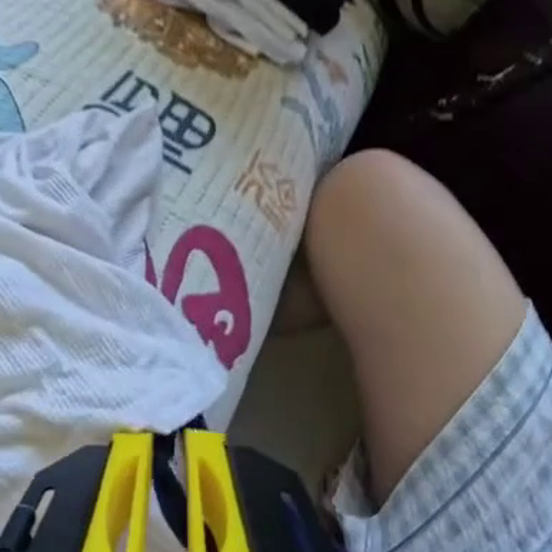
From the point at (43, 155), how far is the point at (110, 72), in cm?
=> 12.2 centimeters
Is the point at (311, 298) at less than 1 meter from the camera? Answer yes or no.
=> yes
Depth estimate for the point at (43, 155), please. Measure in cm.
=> 25.8 centimeters
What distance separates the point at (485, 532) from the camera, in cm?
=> 26.6 centimeters
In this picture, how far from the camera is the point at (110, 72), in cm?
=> 33.2 centimeters
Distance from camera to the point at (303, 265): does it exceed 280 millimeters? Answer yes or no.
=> yes
